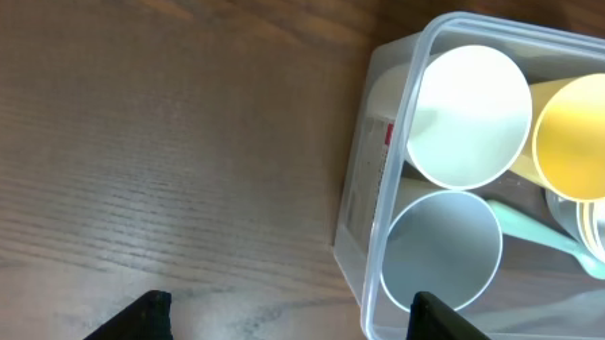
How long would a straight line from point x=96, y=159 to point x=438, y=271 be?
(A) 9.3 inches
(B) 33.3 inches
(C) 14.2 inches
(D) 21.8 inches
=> A
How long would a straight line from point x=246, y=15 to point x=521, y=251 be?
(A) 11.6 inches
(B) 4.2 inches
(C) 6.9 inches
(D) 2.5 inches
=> A
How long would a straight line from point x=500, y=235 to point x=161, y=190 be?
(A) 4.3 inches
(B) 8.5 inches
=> B
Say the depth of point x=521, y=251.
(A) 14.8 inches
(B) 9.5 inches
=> A
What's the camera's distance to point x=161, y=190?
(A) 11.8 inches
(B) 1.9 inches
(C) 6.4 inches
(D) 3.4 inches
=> A
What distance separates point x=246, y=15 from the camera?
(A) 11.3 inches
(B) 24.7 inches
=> A
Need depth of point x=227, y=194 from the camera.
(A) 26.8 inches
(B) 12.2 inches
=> B
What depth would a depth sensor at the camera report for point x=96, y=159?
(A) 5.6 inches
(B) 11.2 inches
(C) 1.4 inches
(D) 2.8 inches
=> B
